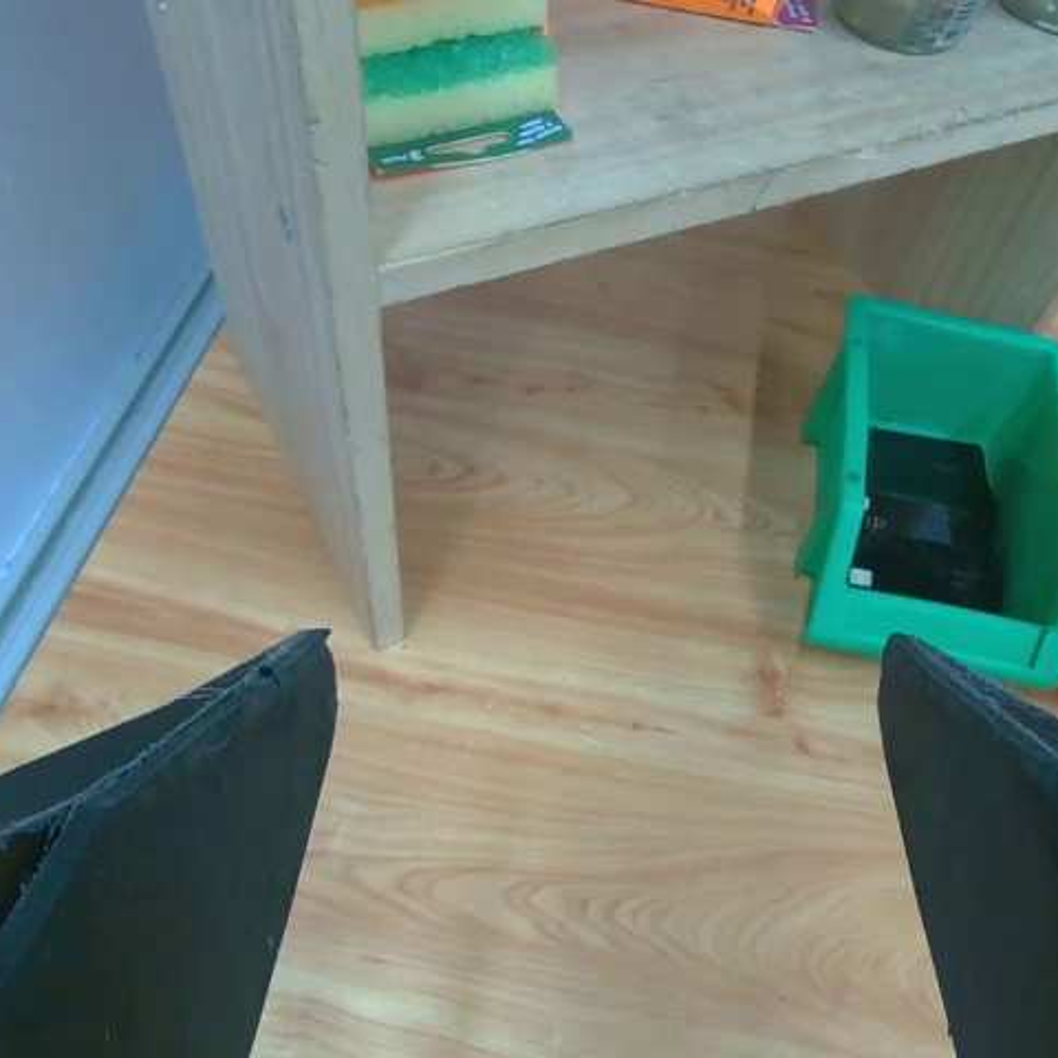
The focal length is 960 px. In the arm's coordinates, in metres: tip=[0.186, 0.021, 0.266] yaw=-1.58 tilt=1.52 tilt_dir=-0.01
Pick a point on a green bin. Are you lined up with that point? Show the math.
Green bin: at (937, 375)
Going straight down, the gripper lands at: (521, 986)
Gap right in the picture: about 0.202 m
Gap up in the picture: about 0.301 m
Picture right, in the arm's axes = (cos(yaw), sin(yaw)) = (cos(-1.58), sin(-1.58)) = (-0.009, -1.000)
Picture up, in the arm's axes = (-sin(yaw), cos(yaw)) = (1.000, -0.009)
Move = gap right * picture right + gap up * picture up = 0.202 * (-0.009, -1.000) + 0.301 * (1.000, -0.009) = (0.299, -0.205) m
Target = tip + move = (0.186, 0.021) + (0.299, -0.205) = (0.485, -0.184) m
Length of the move = sqrt(0.299^2 + (-0.205)^2) = 0.363 m
Lined up (within 0.02 m)? 0.363 >= 0.02, so no
